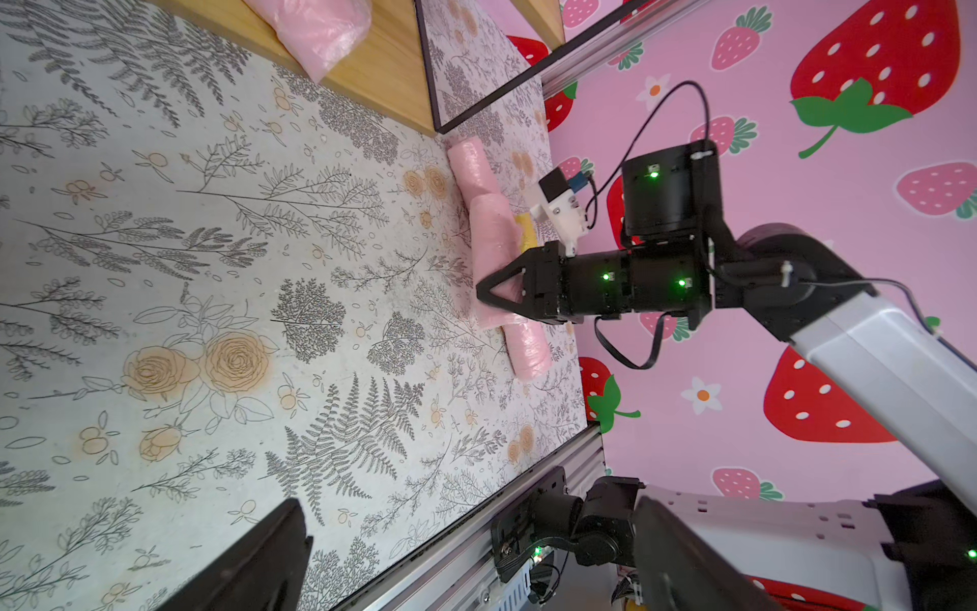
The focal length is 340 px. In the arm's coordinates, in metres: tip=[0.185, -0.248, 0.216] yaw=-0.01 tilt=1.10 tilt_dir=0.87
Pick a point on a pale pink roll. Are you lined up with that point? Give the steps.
Pale pink roll: pixel (476, 181)
Spot straight below the gripper: (225, 463)
Error right in the picture ~ 0.200 m
Error up in the picture ~ 0.293 m
Picture right, in the arm's axes = (cos(yaw), sin(yaw)) = (cos(-0.01), sin(-0.01)) = (1.000, -0.010)
Picture up, in the arm's axes = (-sin(yaw), cos(yaw)) = (0.010, 1.000)
Move = error right * picture right + error up * picture up = 0.200 * (1.000, -0.010) + 0.293 * (0.010, 1.000) = (0.203, 0.291) m
New position = tip + move = (0.185, -0.248) + (0.203, 0.291) = (0.388, 0.043) m
Length of the move = sqrt(0.203**2 + 0.291**2) = 0.355 m
Lined up (within 0.02 m)? 0.355 >= 0.02, so no
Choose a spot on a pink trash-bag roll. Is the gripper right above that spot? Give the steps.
Pink trash-bag roll: pixel (320, 28)
Spot straight below the gripper: (225, 463)
Error right in the picture ~ -0.008 m (measured parallel to the ground, though from here the point appears right of the landing spot)
Error up in the picture ~ 0.288 m
Picture right, in the arm's axes = (cos(yaw), sin(yaw)) = (cos(-0.01), sin(-0.01)) = (1.000, -0.010)
Picture up, in the arm's axes = (-sin(yaw), cos(yaw)) = (0.010, 1.000)
Move = error right * picture right + error up * picture up = -0.008 * (1.000, -0.010) + 0.288 * (0.010, 1.000) = (-0.005, 0.288) m
New position = tip + move = (0.185, -0.248) + (-0.005, 0.288) = (0.180, 0.040) m
Length of the move = sqrt((-0.005)**2 + 0.288**2) = 0.288 m
Lined up (within 0.02 m)? 0.288 >= 0.02, so no
